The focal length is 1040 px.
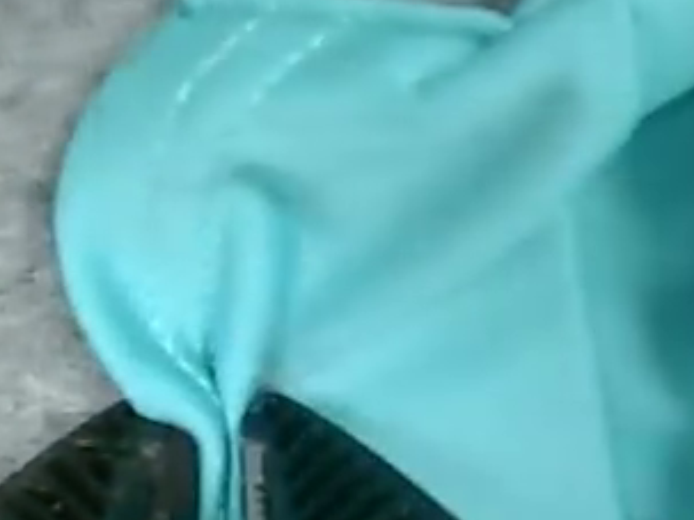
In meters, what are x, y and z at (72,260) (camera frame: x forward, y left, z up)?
(0.105, 0.028, 0.000)

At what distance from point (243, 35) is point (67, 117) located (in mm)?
20

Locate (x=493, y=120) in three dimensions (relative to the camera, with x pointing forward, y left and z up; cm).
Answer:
(10.2, -1.4, 1.3)

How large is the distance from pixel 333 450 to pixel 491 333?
0.82 inches

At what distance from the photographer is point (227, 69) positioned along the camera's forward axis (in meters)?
0.099

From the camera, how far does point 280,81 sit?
0.327ft

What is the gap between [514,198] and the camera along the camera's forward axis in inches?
4.14

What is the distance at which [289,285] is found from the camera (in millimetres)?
108

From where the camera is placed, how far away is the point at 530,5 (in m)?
0.100

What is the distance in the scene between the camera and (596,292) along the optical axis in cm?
11.2

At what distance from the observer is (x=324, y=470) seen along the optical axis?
0.355 ft

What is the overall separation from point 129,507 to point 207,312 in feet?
0.073

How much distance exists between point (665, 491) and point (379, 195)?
48 millimetres

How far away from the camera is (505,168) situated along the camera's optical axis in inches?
4.07

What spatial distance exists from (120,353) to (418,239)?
33 millimetres

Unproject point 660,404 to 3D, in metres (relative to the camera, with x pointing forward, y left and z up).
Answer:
(0.116, -0.034, -0.016)

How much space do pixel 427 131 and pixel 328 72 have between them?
11 mm

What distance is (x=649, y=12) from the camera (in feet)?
0.321
